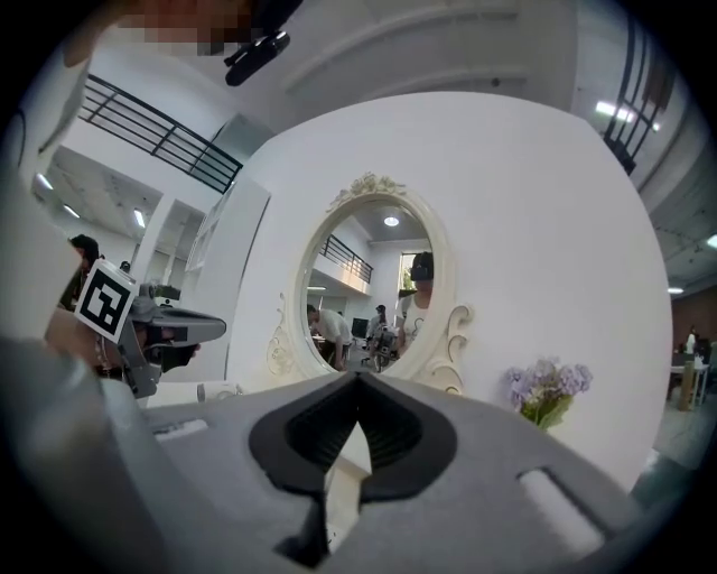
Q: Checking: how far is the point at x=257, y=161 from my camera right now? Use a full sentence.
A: The point at x=257, y=161 lies at roughly 1.975 m from the camera.
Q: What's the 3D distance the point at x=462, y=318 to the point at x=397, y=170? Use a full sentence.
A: Taking depth into account, the point at x=462, y=318 and the point at x=397, y=170 are 0.529 m apart.
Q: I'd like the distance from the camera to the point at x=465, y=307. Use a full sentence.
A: The point at x=465, y=307 is at a depth of 0.317 m.
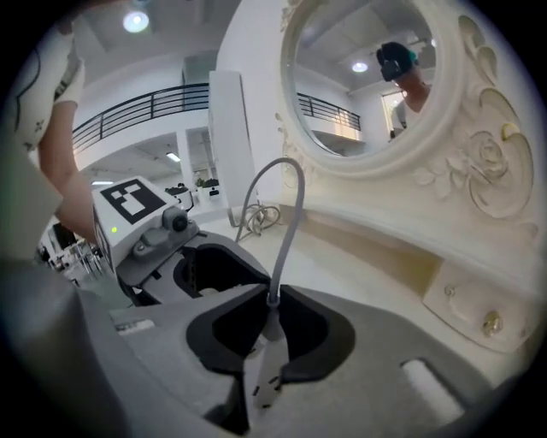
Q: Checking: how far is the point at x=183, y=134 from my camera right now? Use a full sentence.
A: The point at x=183, y=134 lies at roughly 2.215 m from the camera.
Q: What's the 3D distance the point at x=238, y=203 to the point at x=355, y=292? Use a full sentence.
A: Taking depth into account, the point at x=238, y=203 and the point at x=355, y=292 are 0.961 m apart.
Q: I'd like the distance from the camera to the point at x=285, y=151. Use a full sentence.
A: The point at x=285, y=151 is at a depth of 0.476 m.
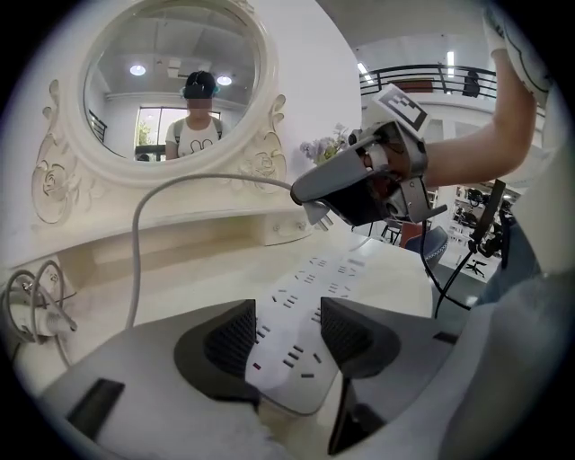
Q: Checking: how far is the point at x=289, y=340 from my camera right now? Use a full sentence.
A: The point at x=289, y=340 lies at roughly 0.097 m from the camera.
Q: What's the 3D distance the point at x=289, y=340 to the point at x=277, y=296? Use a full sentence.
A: Taking depth into account, the point at x=289, y=340 and the point at x=277, y=296 are 0.065 m apart.
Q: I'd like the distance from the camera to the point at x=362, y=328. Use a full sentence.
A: The point at x=362, y=328 is at a depth of 0.051 m.
